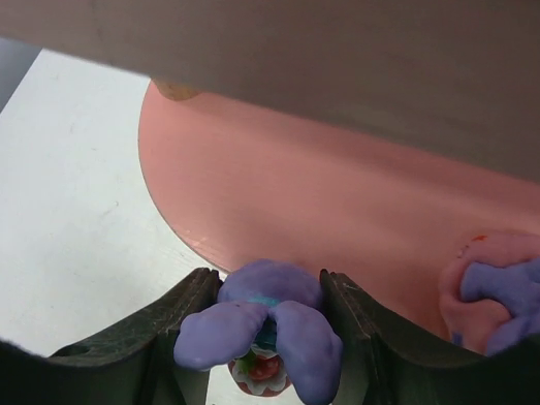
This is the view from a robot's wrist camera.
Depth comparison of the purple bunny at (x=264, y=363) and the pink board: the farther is the pink board.
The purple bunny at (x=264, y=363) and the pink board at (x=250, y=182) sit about 8.4 cm from each other.
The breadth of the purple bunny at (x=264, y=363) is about 3.4 cm.
